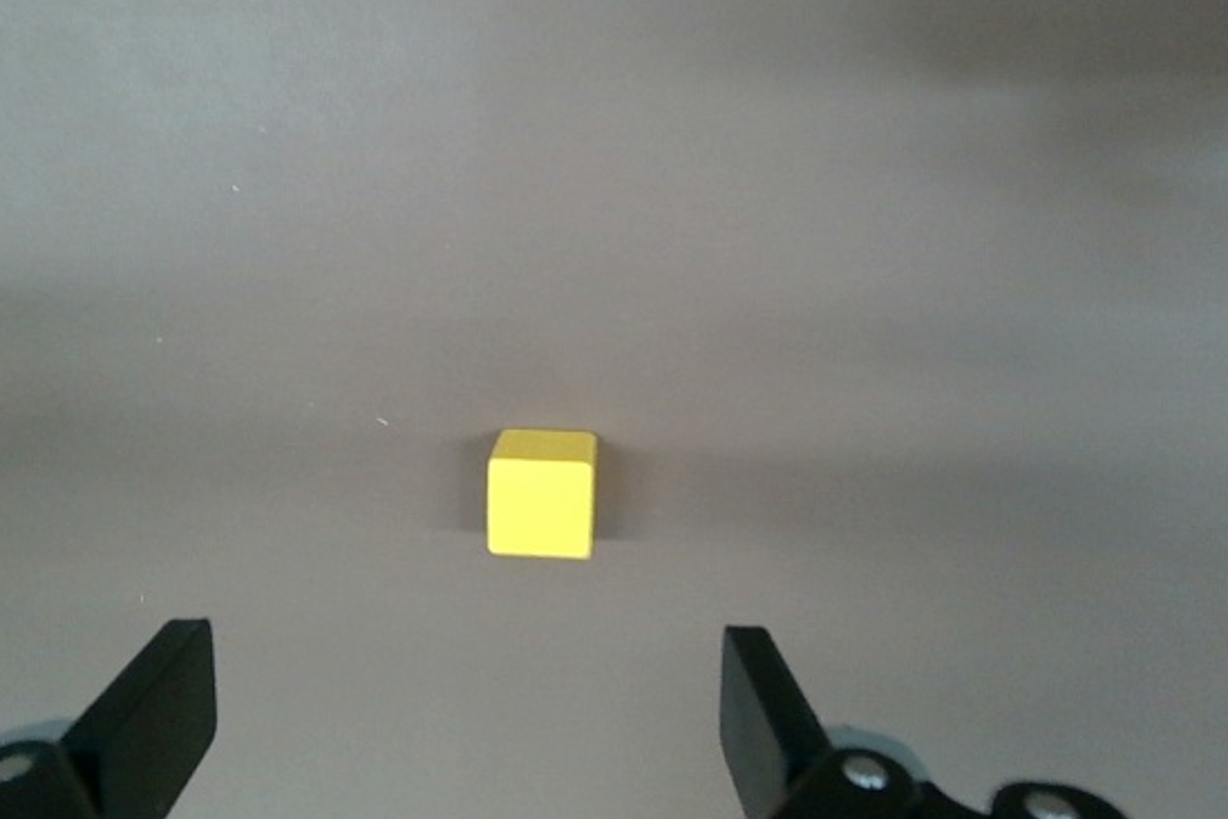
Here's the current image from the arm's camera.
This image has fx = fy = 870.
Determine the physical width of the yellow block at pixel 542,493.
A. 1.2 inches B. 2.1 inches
B. 2.1 inches
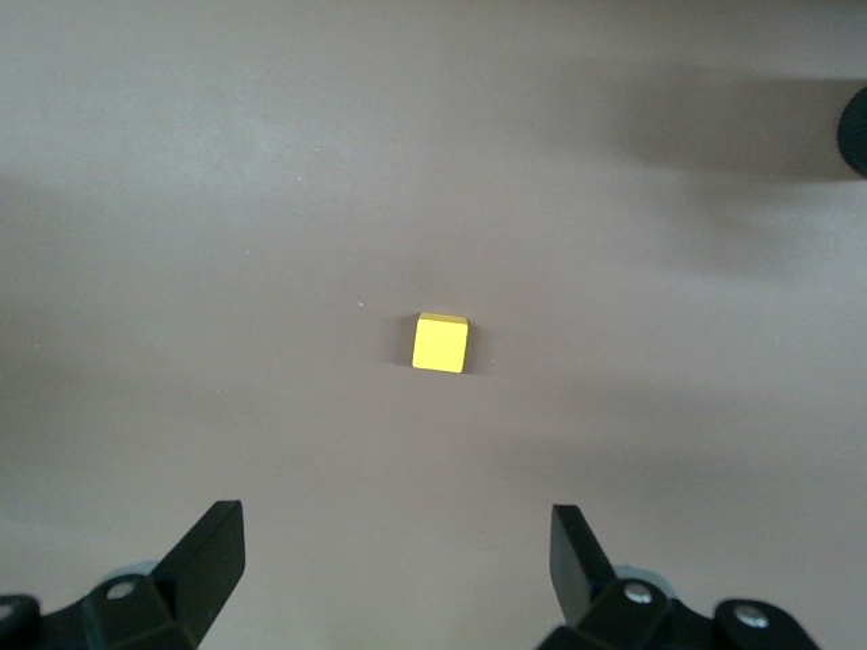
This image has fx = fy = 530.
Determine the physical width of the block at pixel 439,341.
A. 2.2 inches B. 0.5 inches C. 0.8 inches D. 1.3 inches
A. 2.2 inches
